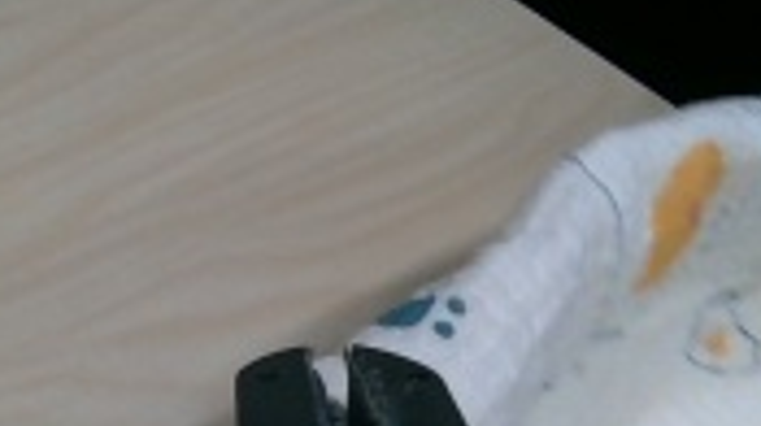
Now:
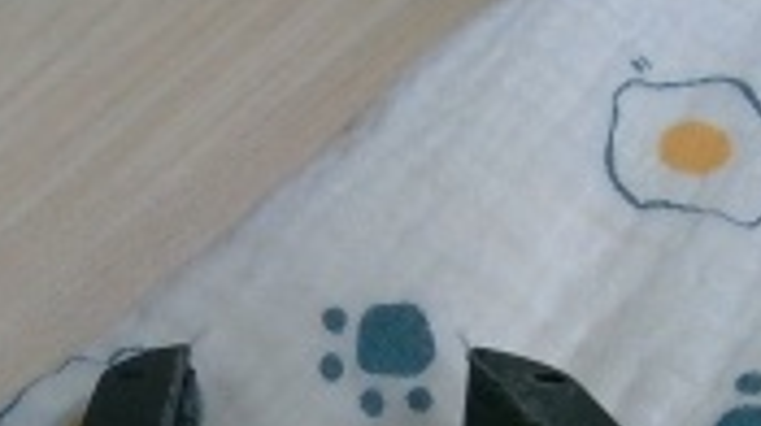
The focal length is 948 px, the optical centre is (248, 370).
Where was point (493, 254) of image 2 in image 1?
out of view
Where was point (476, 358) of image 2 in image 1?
on the gripper
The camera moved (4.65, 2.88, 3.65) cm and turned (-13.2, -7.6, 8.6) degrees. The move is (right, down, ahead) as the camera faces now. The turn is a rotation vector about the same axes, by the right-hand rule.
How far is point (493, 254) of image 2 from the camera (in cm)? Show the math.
Match in image 1: out of view, so can't triangulate
Depth by eye ≈ 12.0 cm
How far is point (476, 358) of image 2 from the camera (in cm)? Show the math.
Match in image 1: it moves with the camera, so can't triangulate
Depth by eye ≈ 9.3 cm
